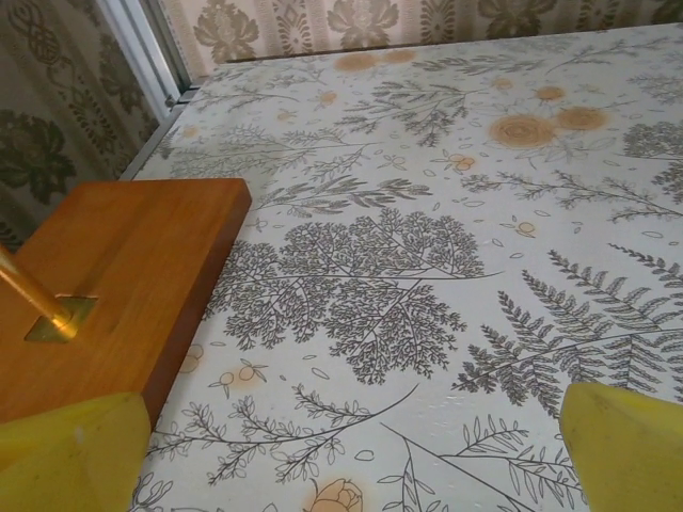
**Question:** Tell me the depth offset from the orange-brown wooden board at (117, 288) to the surface at (327, 43). [centimeters]
**Answer:** About 21.2 cm

**Question:** Tell me the depth offset from the surface at (649, 459) to the surface at (351, 249). [centimeters]
**Answer:** About 16.0 cm

**Question:** Tell me the depth offset from the surface at (355, 420) to the surface at (75, 206). [centimeters]
**Answer:** About 9.7 cm

**Question:** Is the surface at (654, 489) less than 5 cm out from the lens? (Y/N)
**Answer:** N

**Question:** Could you check if the surface at (247, 22) is closer to the camera than 100 cm? (Y/N)
**Answer:** Y

**Question:** Using depth, how far is the orange-brown wooden board at (117, 288) from the surface at (247, 22), in centimeters?
**Answer:** About 32.7 cm

